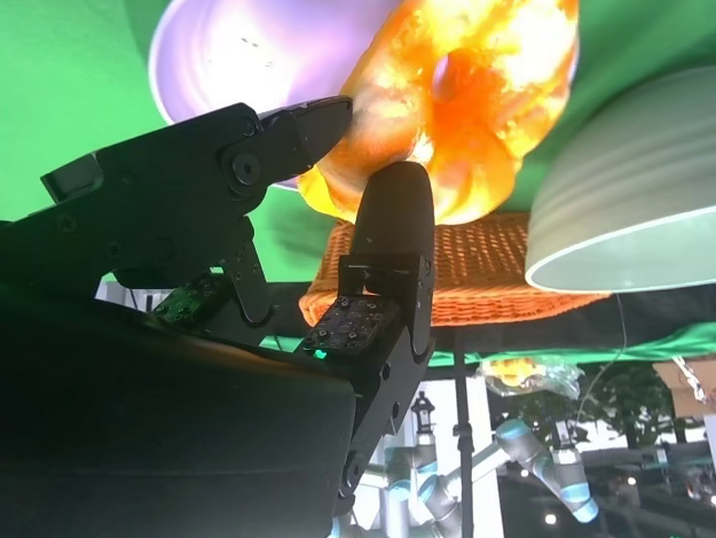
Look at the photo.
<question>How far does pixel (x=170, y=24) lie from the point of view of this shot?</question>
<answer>0.163 metres</answer>
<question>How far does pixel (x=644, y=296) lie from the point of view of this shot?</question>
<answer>1.098 metres</answer>
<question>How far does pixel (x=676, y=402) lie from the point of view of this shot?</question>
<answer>2.100 metres</answer>
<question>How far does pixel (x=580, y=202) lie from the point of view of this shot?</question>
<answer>0.226 metres</answer>
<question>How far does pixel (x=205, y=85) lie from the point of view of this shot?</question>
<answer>0.218 metres</answer>
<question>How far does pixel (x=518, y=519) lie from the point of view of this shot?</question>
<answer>4.778 metres</answer>
